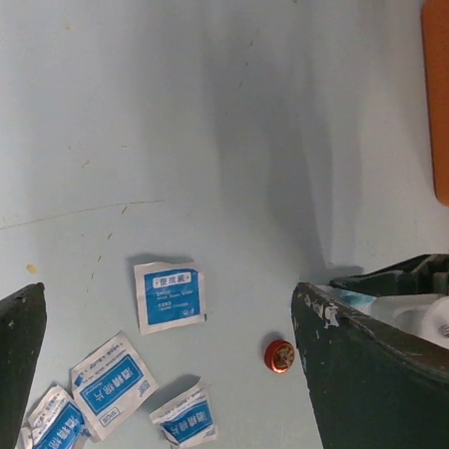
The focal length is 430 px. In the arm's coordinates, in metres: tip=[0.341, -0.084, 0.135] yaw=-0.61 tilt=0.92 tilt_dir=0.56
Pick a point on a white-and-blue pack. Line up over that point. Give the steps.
White-and-blue pack: pixel (170, 283)
Spot straight below the gripper: (74, 263)
Offset right in the image ≈ 0.063 m
Offset up in the image ≈ -0.017 m
Image right, in the arm's axes = (cos(yaw), sin(yaw)) = (cos(-0.61), sin(-0.61)) = (0.820, -0.573)
Image up, in the arm's axes = (-sin(yaw), cos(yaw)) = (0.573, 0.820)
Move = offset right × image right + offset up × image up = 0.063 × (0.820, -0.573) + (-0.017) × (0.573, 0.820) = (0.042, -0.050) m
New position = tip + move = (0.341, -0.084) + (0.042, -0.050) = (0.383, -0.134) m
Distance to move = √(0.042² + (-0.050)²) = 0.065 m
Lined up before the move (within 0.02 m)? 0.065 ≥ 0.02, so no
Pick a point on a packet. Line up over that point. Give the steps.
Packet: pixel (114, 384)
Spot straight below the gripper: (74, 263)
Offset right in the image ≈ 0.024 m
Offset up in the image ≈ -0.080 m
Image right, in the arm's axes = (cos(yaw), sin(yaw)) = (cos(-0.61), sin(-0.61)) = (0.820, -0.573)
Image up, in the arm's axes = (-sin(yaw), cos(yaw)) = (0.573, 0.820)
Move = offset right × image right + offset up × image up = 0.024 × (0.820, -0.573) + (-0.080) × (0.573, 0.820) = (-0.026, -0.079) m
New position = tip + move = (0.341, -0.084) + (-0.026, -0.079) = (0.315, -0.163) m
Distance to move = √((-0.026)² + (-0.079)²) = 0.083 m
Lined up before the move (within 0.02 m)? 0.083 ≥ 0.02, so no
